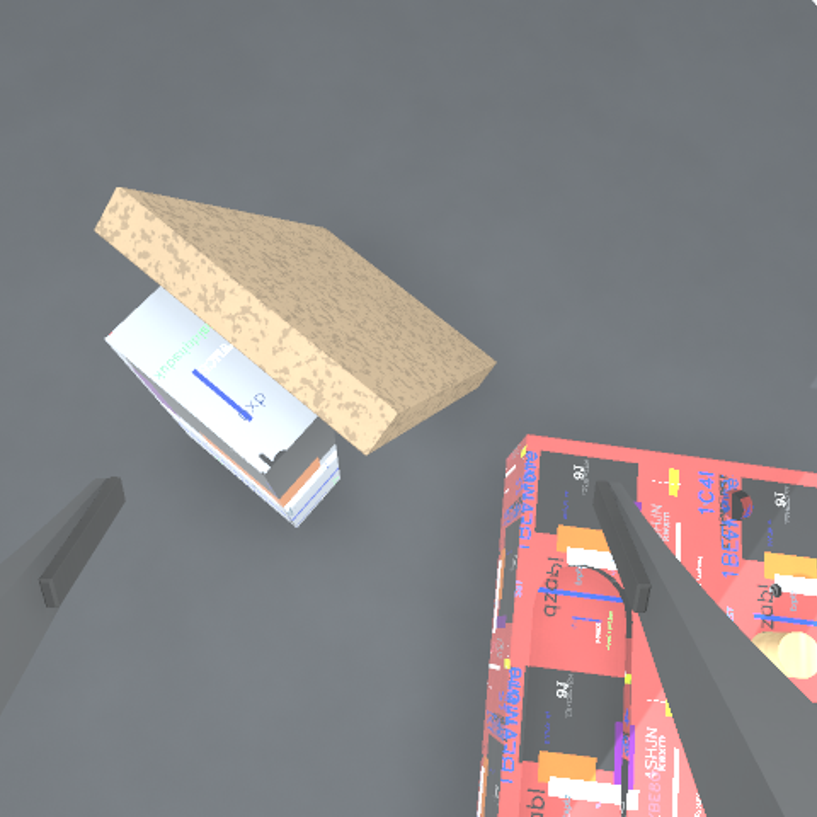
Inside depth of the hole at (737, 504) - 0.8 centimeters
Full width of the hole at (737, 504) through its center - 1.3 centimeters
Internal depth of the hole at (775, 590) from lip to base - 0.8 centimeters
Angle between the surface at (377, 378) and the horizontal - 57 deg
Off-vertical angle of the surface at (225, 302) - 57 deg
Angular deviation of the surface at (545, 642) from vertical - 90 deg
